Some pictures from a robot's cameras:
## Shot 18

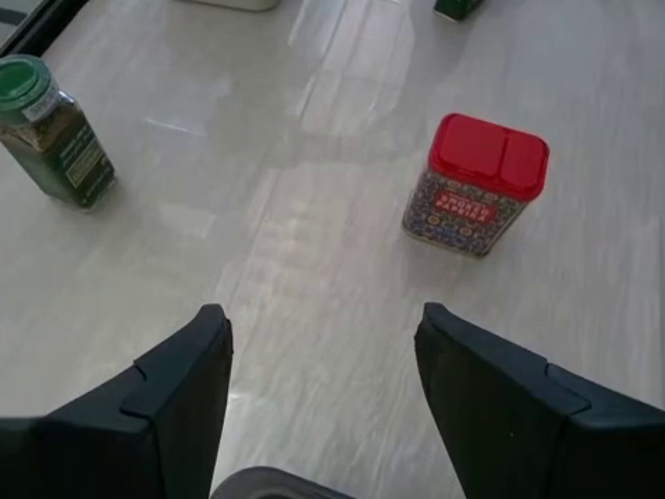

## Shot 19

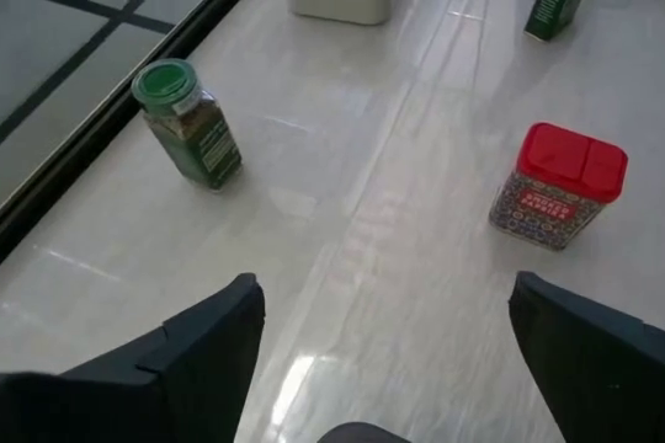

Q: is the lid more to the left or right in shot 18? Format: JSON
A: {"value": "right"}
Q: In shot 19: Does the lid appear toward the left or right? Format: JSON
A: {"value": "right"}
